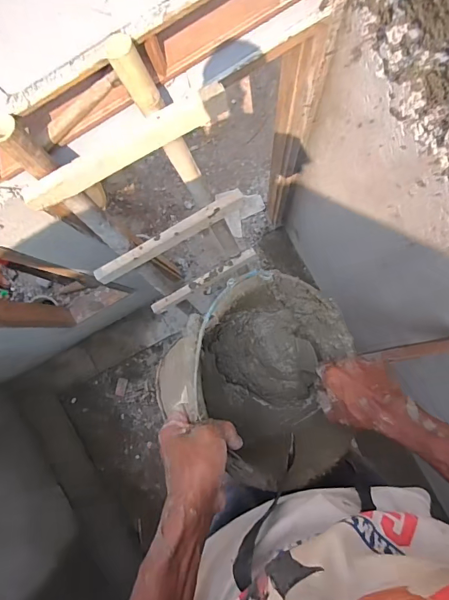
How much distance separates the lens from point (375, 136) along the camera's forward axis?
125.9cm

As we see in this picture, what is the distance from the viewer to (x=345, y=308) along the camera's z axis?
2331 millimetres

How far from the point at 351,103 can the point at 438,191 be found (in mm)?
422

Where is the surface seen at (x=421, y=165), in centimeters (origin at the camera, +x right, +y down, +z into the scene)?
(53.0, -35.9, 109.9)

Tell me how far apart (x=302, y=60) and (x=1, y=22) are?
34.24 inches

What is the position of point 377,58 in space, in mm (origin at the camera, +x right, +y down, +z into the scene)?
(388, -611, 1055)

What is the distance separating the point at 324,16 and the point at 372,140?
0.383 metres

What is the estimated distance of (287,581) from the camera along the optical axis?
260 millimetres

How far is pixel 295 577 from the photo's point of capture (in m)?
0.259

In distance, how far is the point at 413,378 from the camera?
5.445 ft

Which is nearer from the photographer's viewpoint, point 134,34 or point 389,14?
point 134,34

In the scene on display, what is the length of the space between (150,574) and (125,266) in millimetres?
1074

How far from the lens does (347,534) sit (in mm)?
302

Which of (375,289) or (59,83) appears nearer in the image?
(59,83)

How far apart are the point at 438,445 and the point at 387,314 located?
1576 mm

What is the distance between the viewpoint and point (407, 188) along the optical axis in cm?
122.6

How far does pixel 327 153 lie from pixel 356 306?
87.8 centimetres

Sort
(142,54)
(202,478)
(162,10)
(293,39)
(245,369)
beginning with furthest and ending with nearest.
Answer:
(293,39) → (142,54) → (162,10) → (245,369) → (202,478)

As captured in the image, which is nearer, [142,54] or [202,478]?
[202,478]

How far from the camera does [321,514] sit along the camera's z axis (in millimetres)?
414

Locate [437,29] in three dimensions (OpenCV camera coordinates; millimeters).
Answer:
(432, -547, 845)

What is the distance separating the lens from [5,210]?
1081 millimetres

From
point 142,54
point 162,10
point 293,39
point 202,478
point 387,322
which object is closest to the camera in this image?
point 202,478
